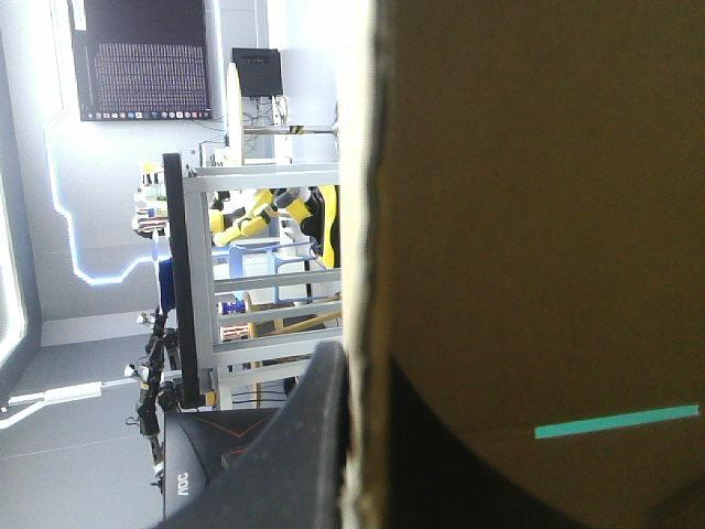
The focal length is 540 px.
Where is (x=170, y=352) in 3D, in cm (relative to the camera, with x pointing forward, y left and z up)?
(209.2, 67.9, -44.0)

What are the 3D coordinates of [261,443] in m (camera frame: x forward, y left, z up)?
(0.078, 0.012, -0.029)

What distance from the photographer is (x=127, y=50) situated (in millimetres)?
5302

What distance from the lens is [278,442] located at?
0.255 ft

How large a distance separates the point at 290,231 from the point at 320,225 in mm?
1461

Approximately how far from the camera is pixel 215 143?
5707 millimetres

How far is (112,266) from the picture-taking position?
18.419ft

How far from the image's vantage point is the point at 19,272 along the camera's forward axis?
5152 millimetres

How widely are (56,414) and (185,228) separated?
3.325 meters

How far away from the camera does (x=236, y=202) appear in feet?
11.710

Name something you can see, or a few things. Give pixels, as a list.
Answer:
- box wall (529, 219)

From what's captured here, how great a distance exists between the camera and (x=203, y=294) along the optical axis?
5.669 ft

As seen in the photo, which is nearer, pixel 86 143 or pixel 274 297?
pixel 274 297

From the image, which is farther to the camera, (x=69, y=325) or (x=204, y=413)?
(x=69, y=325)

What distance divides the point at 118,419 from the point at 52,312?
1981 mm

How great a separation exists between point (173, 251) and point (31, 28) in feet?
14.926

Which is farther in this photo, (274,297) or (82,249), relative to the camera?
(82,249)

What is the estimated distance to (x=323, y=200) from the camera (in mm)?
3526
